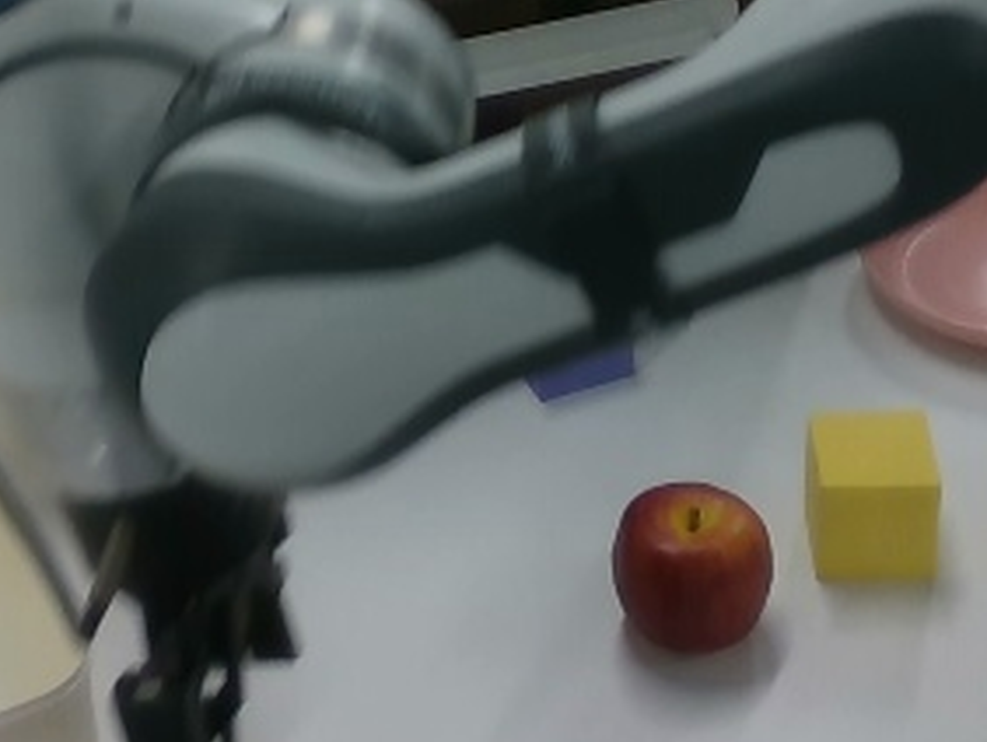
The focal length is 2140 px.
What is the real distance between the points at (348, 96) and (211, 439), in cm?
10.7
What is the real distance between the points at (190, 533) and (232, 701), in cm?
7.6
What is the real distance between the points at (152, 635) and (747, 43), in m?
0.332
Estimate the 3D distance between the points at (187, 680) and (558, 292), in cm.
24.9
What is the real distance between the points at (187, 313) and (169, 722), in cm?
22.9
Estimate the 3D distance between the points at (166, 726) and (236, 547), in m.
0.065
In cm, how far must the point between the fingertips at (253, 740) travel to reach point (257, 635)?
4.5
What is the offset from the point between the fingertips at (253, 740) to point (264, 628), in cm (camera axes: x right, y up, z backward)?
0.3, 3.8, -2.7
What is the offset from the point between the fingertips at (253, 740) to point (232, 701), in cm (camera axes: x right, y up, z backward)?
-0.3, 3.3, 7.0
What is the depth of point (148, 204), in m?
0.585
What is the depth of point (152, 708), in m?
0.730
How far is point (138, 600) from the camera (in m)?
0.747
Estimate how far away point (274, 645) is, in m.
0.867
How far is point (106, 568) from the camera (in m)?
0.745
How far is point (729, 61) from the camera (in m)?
0.549
